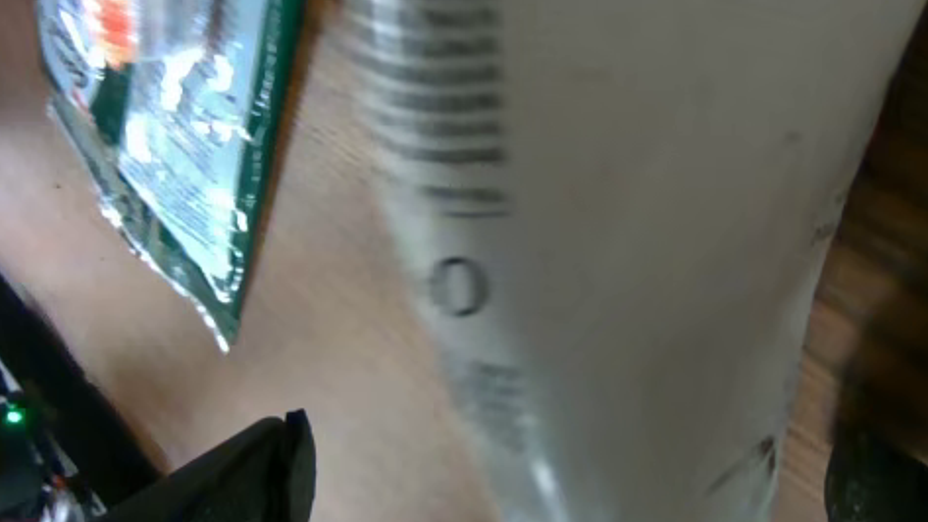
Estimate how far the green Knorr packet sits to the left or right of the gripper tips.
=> Estimate: 113mm left.
